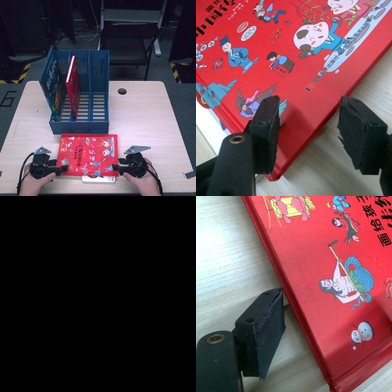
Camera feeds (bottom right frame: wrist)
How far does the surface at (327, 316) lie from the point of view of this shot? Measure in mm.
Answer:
Approx. 84 mm.
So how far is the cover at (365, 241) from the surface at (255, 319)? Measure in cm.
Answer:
Approx. 7.5 cm.
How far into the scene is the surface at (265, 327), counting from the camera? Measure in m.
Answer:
Approx. 0.070 m.
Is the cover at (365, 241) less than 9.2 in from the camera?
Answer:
Yes.
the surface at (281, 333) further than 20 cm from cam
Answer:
No.
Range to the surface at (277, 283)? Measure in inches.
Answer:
Approx. 4.5 in.
